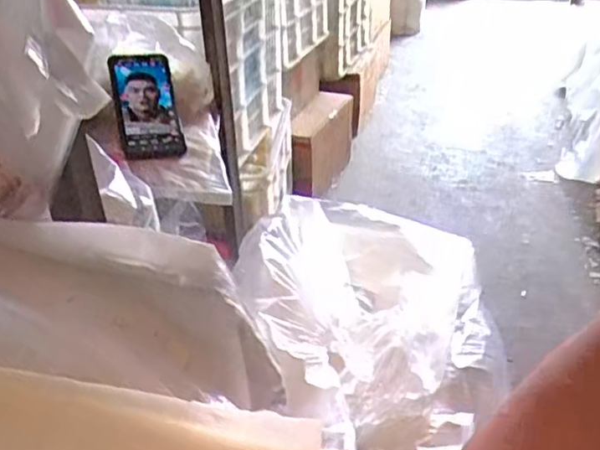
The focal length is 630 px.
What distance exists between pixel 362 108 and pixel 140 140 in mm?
1387

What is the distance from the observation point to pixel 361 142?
198.1 centimetres

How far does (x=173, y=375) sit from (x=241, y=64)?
82.0cm

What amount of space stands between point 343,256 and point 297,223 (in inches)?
3.63

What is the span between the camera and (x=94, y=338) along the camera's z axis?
1.536 feet

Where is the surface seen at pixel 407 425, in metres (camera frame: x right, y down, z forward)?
(0.123, 0.229, 0.729)

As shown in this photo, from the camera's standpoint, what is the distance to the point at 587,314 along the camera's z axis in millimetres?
1417

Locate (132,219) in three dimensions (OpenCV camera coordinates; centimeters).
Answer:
(-17.1, -0.6, 64.6)

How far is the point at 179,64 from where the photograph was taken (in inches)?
32.74

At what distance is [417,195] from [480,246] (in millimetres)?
354

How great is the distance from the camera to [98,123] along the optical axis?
0.75 metres

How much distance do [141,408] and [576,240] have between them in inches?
54.75

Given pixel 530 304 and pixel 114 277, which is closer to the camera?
pixel 114 277

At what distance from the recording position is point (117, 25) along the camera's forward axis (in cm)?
79.7

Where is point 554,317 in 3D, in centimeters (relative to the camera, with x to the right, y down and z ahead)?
(56.3, 20.4, 140.6)

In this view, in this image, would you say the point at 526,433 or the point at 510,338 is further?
the point at 510,338

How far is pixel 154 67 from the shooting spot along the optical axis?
0.80 metres

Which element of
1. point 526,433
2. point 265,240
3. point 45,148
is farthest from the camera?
point 265,240

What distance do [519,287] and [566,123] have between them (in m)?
0.72

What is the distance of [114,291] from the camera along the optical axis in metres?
0.53

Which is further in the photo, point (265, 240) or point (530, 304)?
point (530, 304)

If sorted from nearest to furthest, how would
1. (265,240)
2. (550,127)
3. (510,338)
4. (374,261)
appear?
(265,240) < (374,261) < (510,338) < (550,127)

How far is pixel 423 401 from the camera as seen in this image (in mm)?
748
